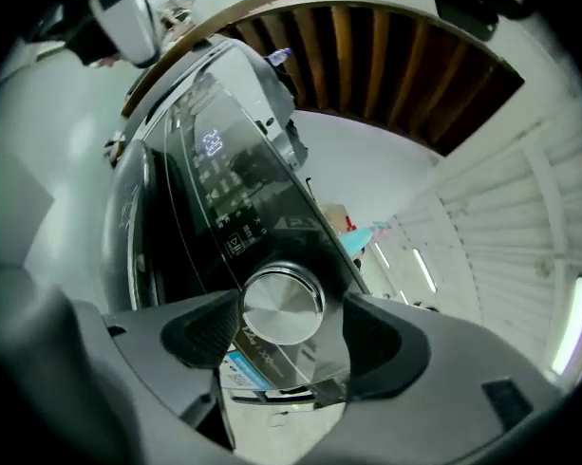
How far does the dial at <284, 307> lie from the point of view of this shot in millimeters? 96 millimetres.
What depth would a depth sensor at the camera report for the spot at pixel <171, 170> in millimeters? 150 millimetres.
What depth does the camera see the spot at pixel <351, 248> at in millimeters? 494 millimetres.
